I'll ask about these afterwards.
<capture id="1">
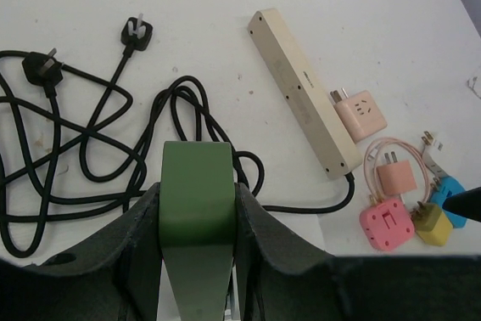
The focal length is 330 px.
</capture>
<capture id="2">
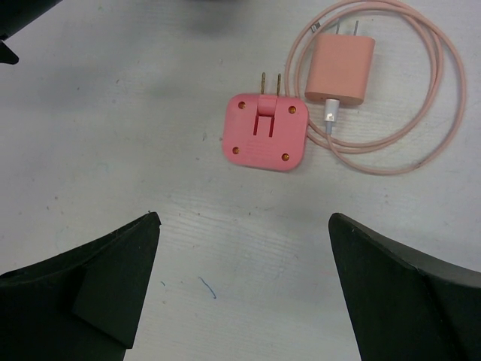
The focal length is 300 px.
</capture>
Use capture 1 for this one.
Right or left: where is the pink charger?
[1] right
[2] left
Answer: 1
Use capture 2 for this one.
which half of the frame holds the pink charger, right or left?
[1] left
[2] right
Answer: 2
